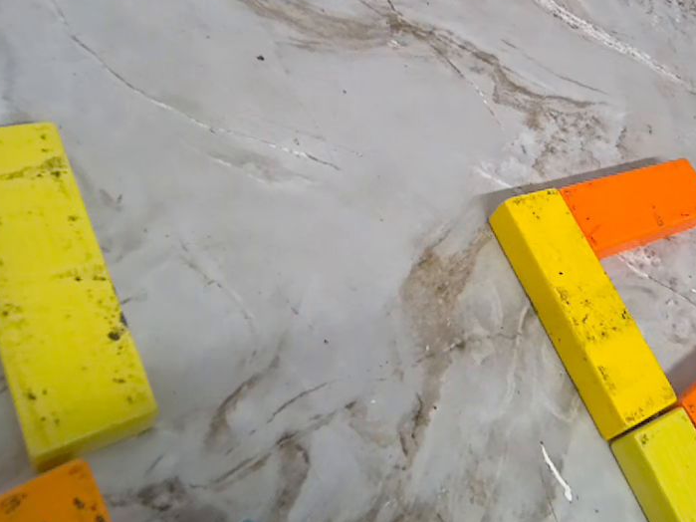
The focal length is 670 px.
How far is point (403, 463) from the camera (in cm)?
20.5
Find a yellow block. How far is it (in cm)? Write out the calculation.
Location: (66, 346)
Edge pixels: (4, 128), (97, 446)
Span in pixels = √((97 - 4)² + (446 - 128)²) = 331 px
Physical span ≈ 9.0 cm
Depth = focal length × physical span / span in pixels = 670 × 9.0 / 331 = 18.2 cm
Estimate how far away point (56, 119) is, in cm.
21.5
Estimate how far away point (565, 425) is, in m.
0.236
